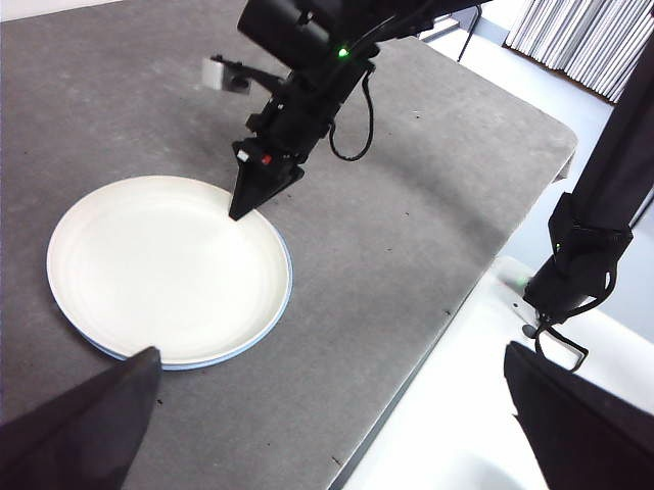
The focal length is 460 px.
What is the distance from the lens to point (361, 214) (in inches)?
24.35

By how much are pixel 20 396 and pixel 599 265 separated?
21.56 inches

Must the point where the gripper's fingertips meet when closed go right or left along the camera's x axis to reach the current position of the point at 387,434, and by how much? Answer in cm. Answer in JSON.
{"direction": "right", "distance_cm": 4.8}

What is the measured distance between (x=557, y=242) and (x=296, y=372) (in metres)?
0.313

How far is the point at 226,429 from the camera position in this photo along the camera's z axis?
396 mm

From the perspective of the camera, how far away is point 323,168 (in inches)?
26.17

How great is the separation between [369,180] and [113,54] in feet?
1.456

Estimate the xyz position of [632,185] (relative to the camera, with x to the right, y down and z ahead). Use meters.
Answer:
(0.282, -0.057, 0.443)

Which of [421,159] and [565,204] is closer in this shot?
[565,204]

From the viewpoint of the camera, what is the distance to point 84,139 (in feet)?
1.919

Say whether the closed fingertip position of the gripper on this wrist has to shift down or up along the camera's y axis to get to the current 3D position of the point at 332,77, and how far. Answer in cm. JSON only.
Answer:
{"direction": "up", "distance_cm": 18.4}

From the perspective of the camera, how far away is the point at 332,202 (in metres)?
0.621

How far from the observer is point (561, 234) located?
0.504 meters

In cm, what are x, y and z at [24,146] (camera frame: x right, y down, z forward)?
(-36.9, -11.8, 55.3)

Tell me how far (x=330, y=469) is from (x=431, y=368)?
151 millimetres

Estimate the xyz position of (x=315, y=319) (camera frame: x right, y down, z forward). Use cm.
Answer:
(-2.1, 7.8, 49.1)

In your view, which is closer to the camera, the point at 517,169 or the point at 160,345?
the point at 160,345

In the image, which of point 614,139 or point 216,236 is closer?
point 614,139

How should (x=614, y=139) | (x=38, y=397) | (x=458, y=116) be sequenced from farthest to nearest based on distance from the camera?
(x=458, y=116)
(x=614, y=139)
(x=38, y=397)

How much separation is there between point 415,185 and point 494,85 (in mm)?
451

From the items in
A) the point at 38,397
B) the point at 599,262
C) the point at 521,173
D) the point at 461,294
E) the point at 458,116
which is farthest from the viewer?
the point at 458,116

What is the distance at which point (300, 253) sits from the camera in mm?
546

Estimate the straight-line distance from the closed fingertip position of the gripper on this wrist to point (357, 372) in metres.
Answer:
0.354

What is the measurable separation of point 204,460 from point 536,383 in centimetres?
34.4

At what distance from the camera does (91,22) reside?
2.517ft

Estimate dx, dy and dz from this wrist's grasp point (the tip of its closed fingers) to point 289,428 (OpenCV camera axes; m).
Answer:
(-0.041, 0.132, 0.287)

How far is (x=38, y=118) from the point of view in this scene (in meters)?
0.590
